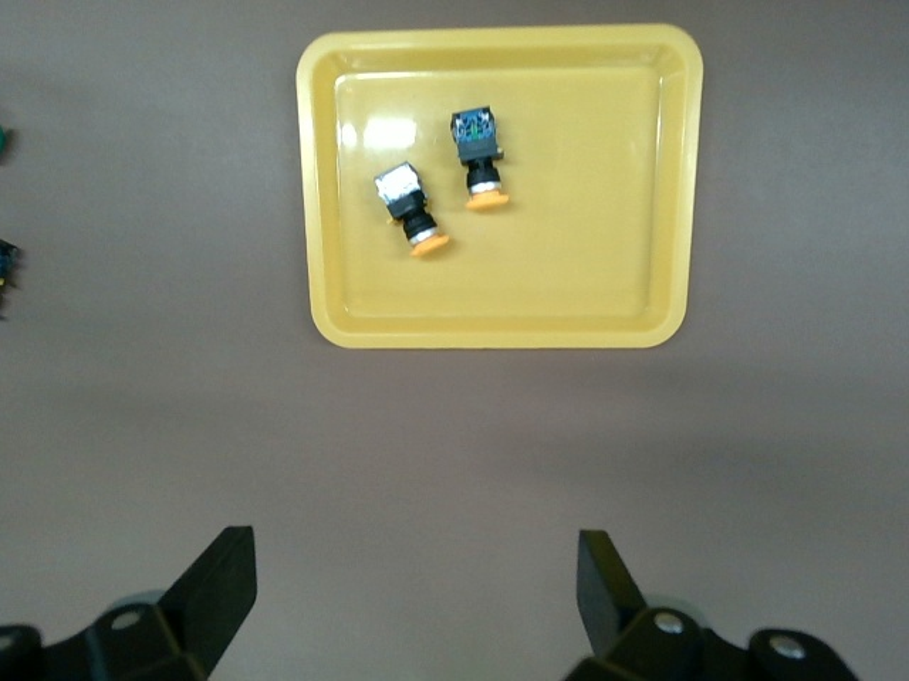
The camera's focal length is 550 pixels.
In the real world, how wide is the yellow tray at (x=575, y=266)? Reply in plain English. In reality, the yellow tray at (x=575, y=266) is 13.1in wide.
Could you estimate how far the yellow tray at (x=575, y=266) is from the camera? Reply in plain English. In camera coordinates, the yellow tray at (x=575, y=266) has a depth of 19.8in.
